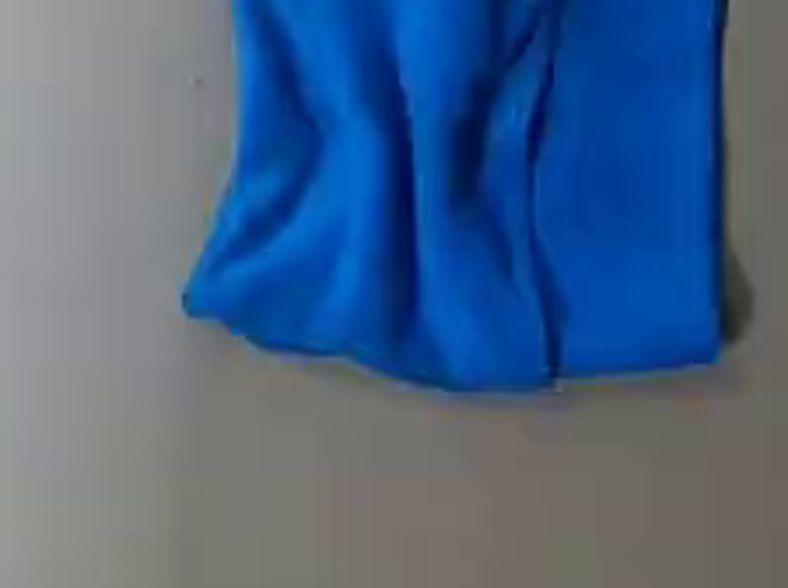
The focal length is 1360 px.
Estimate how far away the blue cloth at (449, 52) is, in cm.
40.0
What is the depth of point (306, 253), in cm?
40.8
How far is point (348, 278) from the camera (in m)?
0.408
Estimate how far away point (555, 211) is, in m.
0.410
